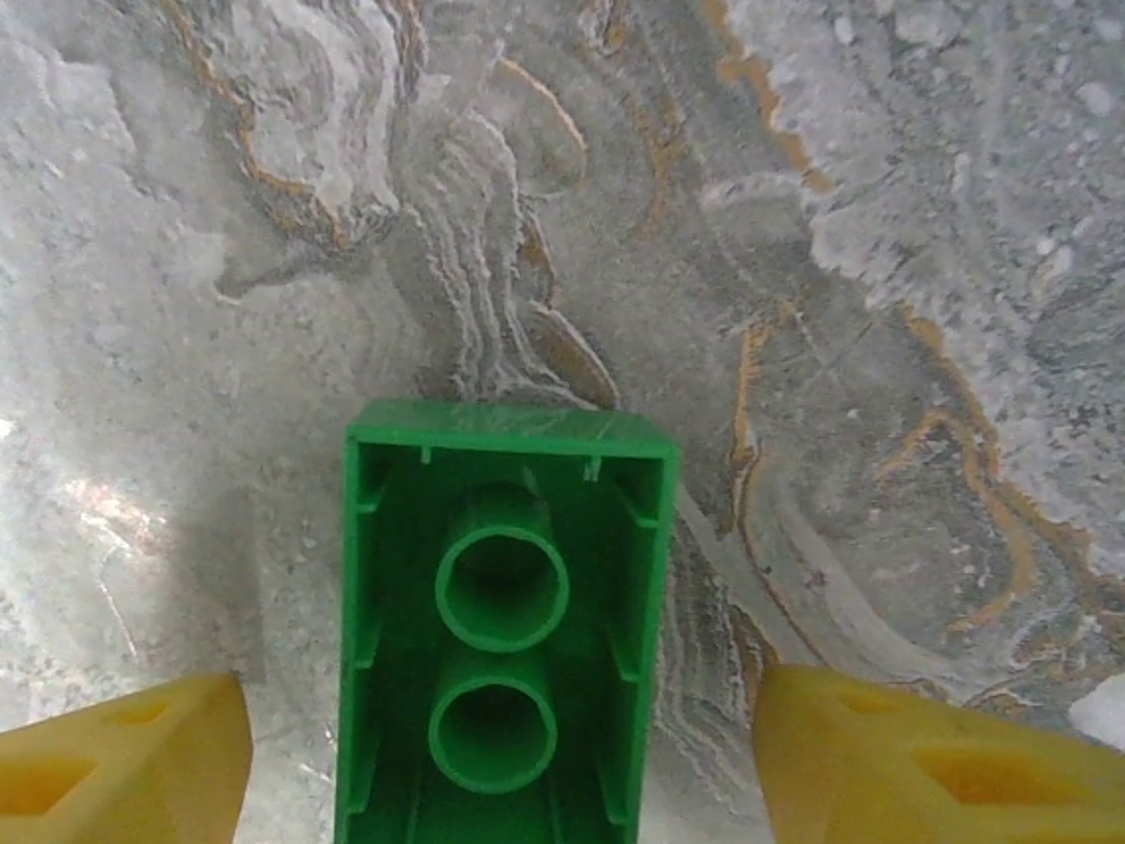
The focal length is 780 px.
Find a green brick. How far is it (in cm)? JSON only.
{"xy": [481, 562], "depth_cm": 9.1}
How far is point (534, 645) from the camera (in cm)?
8.4
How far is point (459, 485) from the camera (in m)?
0.09
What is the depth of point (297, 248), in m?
0.09
